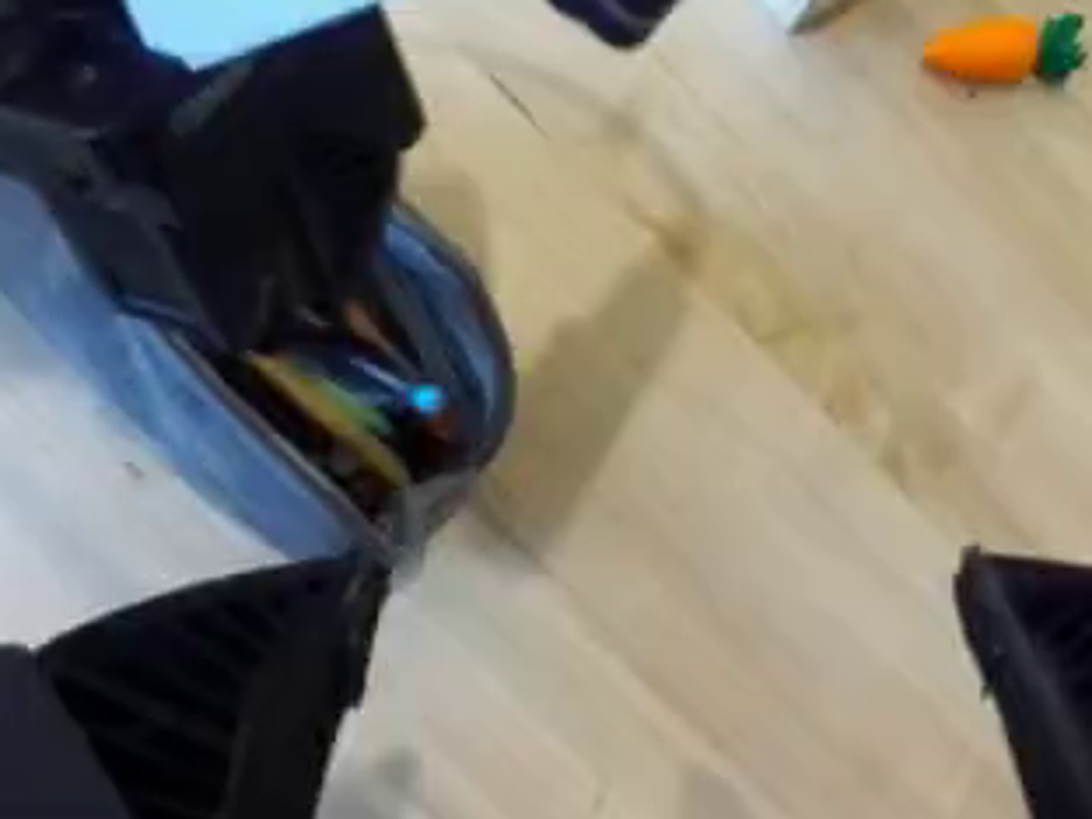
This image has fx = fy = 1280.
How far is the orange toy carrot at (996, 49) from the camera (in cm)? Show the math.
Actual span ~ 7.6 cm
Opposite edges: (925, 49), (1083, 49)
Apparent span = 1083 - 925 = 158 px
Depth = focal length * actual span / apparent span = 1280 * 7.6 / 158 = 61.6 cm
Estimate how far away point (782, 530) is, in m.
0.519
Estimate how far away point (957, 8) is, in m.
0.614
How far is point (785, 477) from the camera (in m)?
0.525
